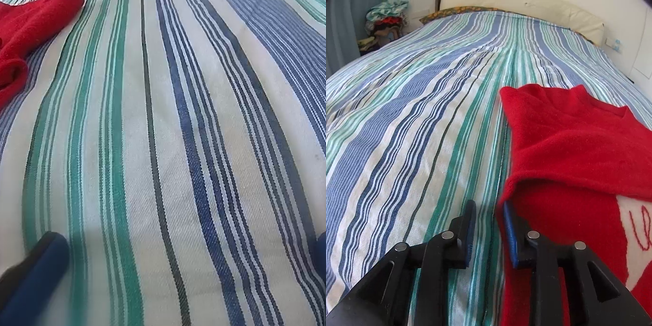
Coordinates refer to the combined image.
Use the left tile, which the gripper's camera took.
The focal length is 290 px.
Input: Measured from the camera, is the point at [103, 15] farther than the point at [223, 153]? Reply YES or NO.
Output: YES.
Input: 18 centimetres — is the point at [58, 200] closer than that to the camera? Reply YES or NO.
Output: YES.
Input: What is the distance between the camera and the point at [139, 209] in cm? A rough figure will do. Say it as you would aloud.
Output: Ten centimetres.
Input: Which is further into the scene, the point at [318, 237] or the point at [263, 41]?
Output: The point at [263, 41].
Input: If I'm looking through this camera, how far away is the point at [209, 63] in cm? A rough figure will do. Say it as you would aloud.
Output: Fifteen centimetres.
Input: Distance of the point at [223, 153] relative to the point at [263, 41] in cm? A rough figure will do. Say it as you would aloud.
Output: Ten centimetres.
